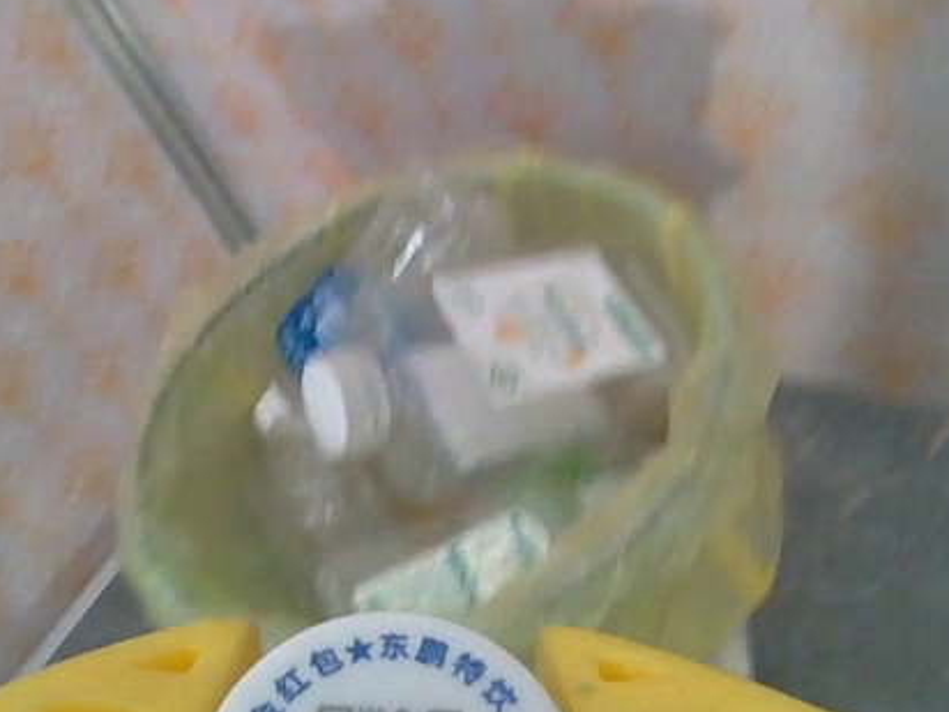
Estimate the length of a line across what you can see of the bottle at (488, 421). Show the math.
Physical span ≈ 11.9 cm
Edges: (313, 427), (607, 418)
Span in the image = √((607 - 313)² + (427 - 418)²) = 294 px
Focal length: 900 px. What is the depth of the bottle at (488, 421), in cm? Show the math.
Depth = focal length · physical span / span in the image = 900 · 11.9 / 294 = 36.4 cm
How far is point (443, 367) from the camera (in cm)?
34.1
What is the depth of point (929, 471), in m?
0.546
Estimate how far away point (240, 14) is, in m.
0.671
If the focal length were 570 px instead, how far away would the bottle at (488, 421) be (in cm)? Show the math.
Depth = focal length · physical span / span in the image = 570 · 11.9 / 294 = 23.1 cm
